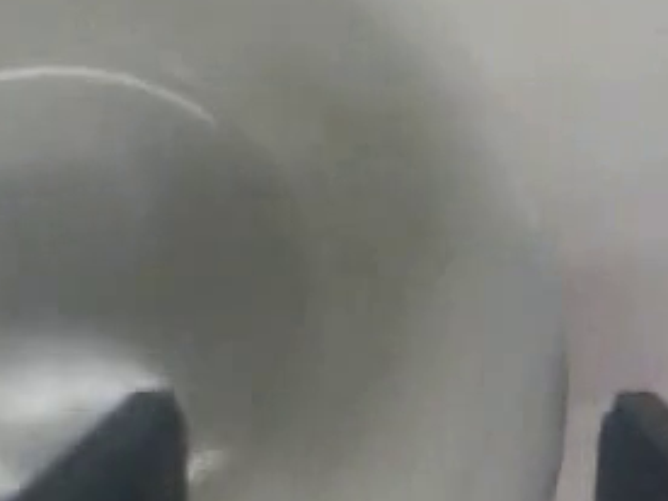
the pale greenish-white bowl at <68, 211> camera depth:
18.3 centimetres
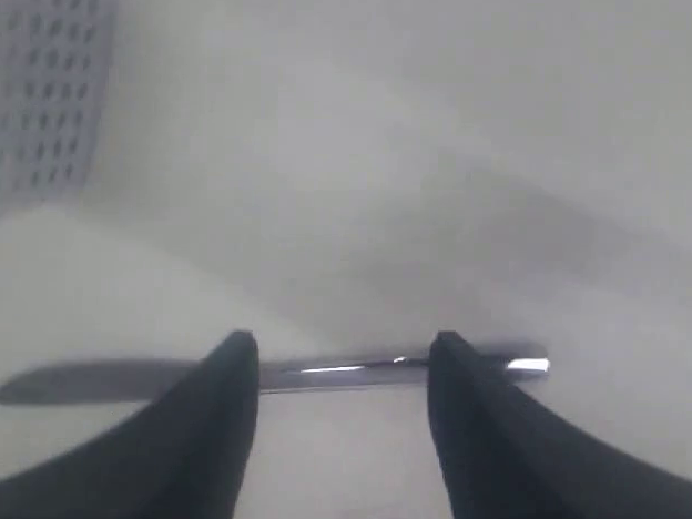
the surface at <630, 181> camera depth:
15.7 centimetres
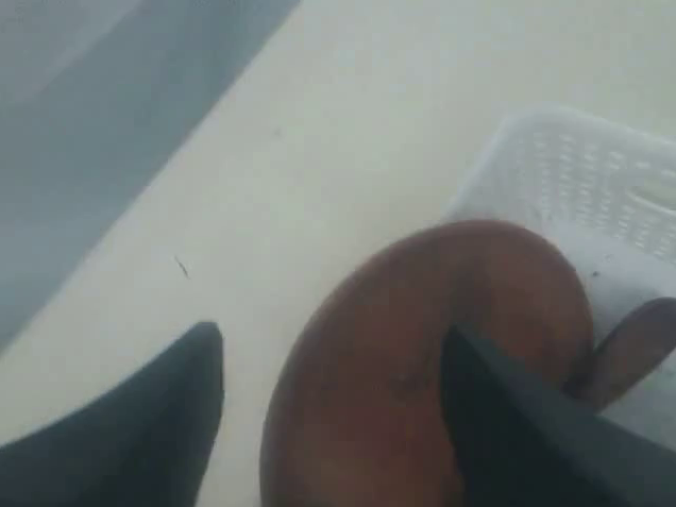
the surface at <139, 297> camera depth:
36.3 centimetres
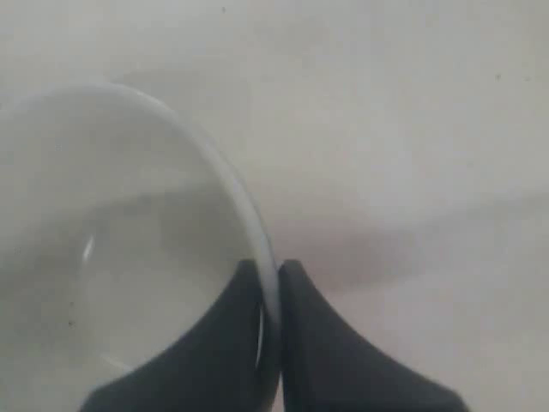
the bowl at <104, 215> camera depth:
16.2 centimetres
